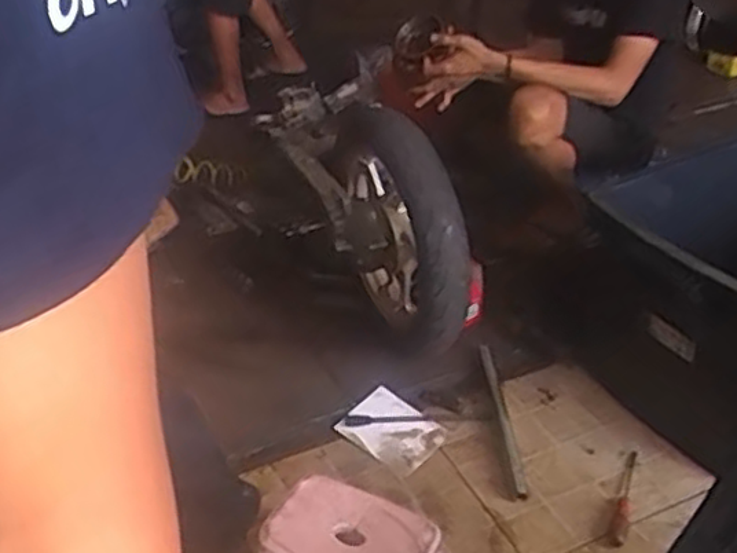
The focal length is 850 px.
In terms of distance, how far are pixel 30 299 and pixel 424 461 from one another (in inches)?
56.98

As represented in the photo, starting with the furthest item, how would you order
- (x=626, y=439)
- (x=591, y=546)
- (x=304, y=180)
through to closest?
(x=304, y=180) → (x=626, y=439) → (x=591, y=546)

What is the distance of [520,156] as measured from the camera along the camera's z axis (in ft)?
6.515

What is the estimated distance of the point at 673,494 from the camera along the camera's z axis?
4.931 ft

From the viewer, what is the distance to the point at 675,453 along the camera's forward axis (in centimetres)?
155.8

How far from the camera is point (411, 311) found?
179.4 cm

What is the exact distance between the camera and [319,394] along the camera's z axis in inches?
67.21

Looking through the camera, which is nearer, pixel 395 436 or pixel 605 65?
pixel 395 436

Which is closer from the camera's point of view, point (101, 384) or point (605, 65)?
point (101, 384)

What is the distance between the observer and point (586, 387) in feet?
5.667

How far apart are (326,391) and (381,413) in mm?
127

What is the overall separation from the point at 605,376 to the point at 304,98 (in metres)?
0.962

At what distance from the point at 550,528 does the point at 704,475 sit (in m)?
0.288

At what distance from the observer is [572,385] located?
1737 mm

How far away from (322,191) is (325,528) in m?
0.719

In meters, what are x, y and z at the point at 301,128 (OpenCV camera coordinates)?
(-0.156, -0.345, 1.987)

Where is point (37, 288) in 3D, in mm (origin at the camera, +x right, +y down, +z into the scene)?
(-80, 3, 204)

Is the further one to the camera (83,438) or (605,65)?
(605,65)

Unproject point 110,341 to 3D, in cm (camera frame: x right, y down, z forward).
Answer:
(-7.0, 1.8, 23.0)

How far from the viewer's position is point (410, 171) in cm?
155.6

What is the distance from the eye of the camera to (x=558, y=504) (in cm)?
150.3

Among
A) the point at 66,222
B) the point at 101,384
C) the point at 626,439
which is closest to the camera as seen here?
the point at 66,222

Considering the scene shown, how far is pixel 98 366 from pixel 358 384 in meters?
1.759
